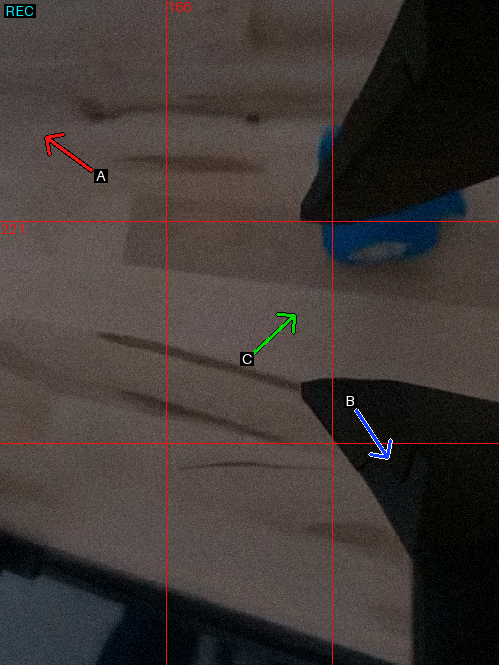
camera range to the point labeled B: 6.4 cm
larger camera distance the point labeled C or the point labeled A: The point labeled A
